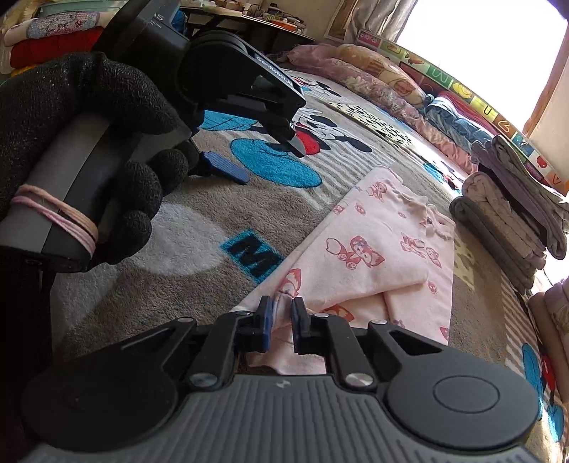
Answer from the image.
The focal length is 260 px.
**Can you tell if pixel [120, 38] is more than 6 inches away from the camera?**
no

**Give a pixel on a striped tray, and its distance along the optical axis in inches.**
I can't spot any striped tray.

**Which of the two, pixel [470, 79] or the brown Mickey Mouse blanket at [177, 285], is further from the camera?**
Pixel [470, 79], I'd say.

